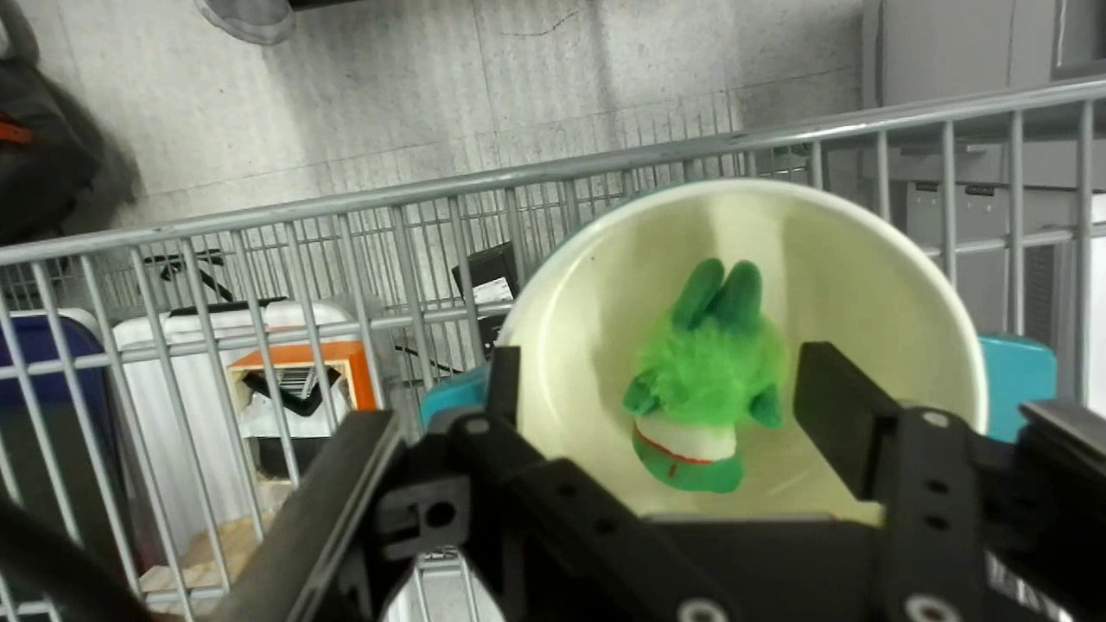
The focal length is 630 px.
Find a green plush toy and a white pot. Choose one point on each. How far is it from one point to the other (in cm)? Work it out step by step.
Green plush toy: pixel (714, 371), depth ≈ 18.9 cm
White pot: pixel (863, 258), depth ≈ 17.5 cm
Gap across the image ≈ 5.0 cm
Depth gap = 18.9 - 17.5 = 1.4 cm
Straight-line distance = √(gap across the image² + depth gap²) = √(5.0² + 1.4²) = 5.2 cm
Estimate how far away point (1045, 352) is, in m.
0.163
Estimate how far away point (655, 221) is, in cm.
19.3
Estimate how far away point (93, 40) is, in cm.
97.1
